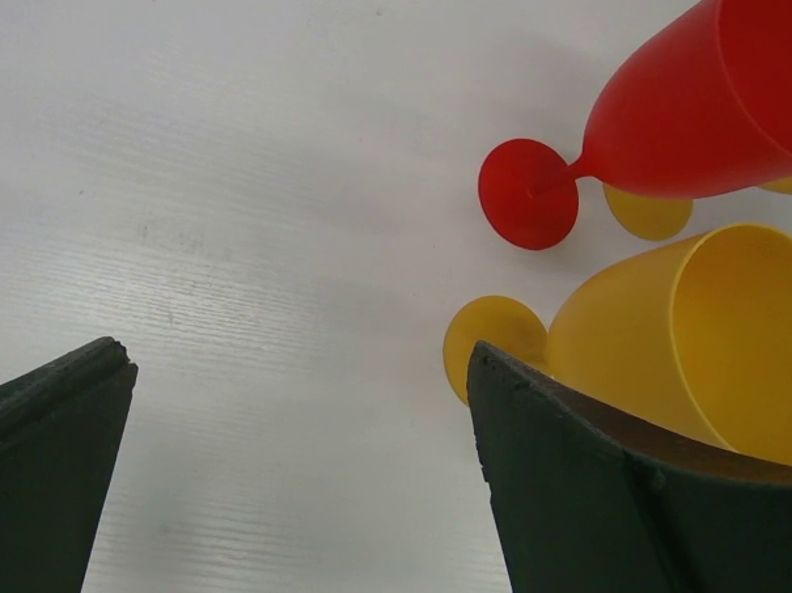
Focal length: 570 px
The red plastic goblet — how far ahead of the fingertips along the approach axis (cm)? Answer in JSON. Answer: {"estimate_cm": 10.0}
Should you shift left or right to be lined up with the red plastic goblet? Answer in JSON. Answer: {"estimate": "right"}
